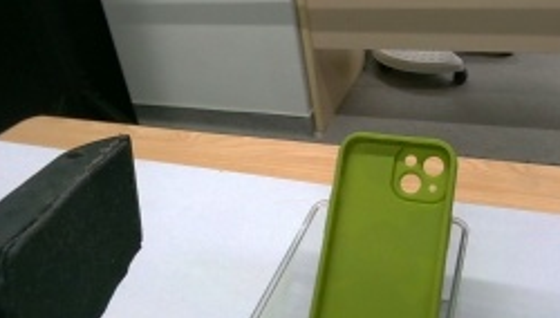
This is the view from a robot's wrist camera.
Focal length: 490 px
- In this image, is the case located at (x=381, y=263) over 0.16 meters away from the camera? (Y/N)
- Y
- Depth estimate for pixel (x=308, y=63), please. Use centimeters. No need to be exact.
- 159 centimeters
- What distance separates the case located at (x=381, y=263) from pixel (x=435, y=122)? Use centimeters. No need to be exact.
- 149 centimeters
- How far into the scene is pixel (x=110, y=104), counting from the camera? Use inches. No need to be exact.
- 68 inches
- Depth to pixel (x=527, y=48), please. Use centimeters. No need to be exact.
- 128 centimeters
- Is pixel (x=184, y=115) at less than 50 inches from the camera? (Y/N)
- N
